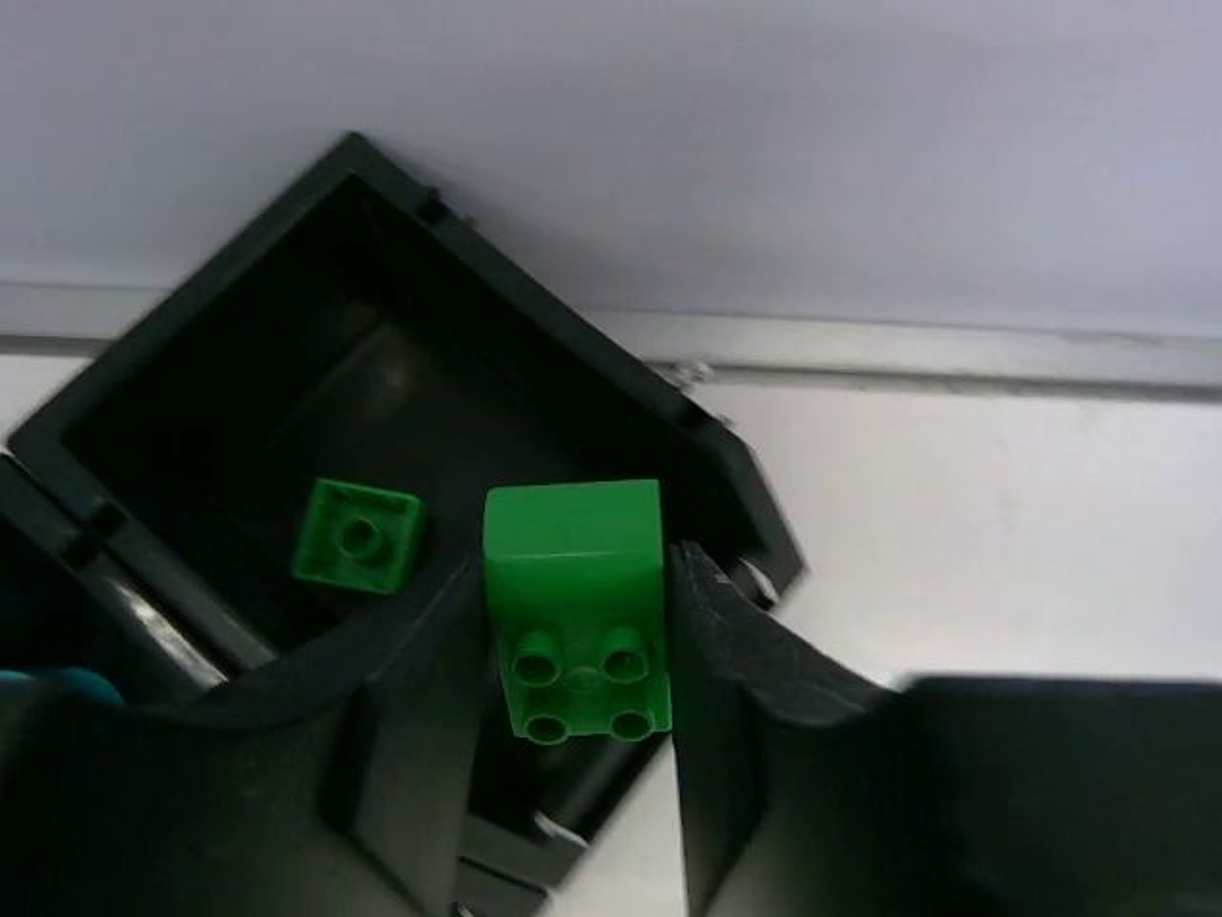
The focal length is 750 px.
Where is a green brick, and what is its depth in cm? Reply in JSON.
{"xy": [569, 549], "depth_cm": 12.7}
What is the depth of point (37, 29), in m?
0.165
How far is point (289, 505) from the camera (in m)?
0.251
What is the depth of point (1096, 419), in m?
0.278
